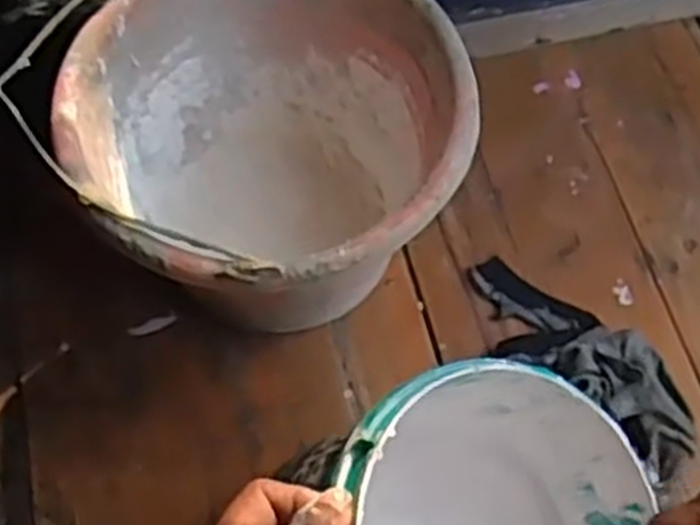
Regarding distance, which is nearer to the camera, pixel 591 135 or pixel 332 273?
pixel 332 273

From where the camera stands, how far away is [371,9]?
0.649m

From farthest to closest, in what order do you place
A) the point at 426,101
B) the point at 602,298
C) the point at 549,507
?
the point at 602,298, the point at 426,101, the point at 549,507

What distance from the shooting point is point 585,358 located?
2.105ft

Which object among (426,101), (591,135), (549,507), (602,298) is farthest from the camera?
(591,135)

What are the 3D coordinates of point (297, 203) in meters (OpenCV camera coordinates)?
(-0.039, -0.043, 0.741)

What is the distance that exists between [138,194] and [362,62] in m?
0.176

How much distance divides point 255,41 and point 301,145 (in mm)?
85

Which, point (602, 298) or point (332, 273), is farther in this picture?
point (602, 298)

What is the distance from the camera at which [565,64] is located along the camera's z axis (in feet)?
2.626

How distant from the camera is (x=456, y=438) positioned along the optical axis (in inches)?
21.58

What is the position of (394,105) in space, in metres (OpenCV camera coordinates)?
(0.030, -0.108, 0.692)

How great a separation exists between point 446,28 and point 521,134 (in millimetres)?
179

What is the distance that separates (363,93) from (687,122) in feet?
0.847

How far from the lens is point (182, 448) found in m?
0.647

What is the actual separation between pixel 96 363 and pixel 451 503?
275 mm

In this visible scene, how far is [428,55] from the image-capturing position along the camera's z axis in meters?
0.626

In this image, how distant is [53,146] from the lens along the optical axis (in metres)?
0.576

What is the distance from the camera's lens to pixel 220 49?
70.3cm

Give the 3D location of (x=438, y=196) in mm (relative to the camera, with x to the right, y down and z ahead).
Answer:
(48, -36, 555)

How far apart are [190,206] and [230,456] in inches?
7.70

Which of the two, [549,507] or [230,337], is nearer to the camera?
[549,507]

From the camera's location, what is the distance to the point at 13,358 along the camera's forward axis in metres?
0.688
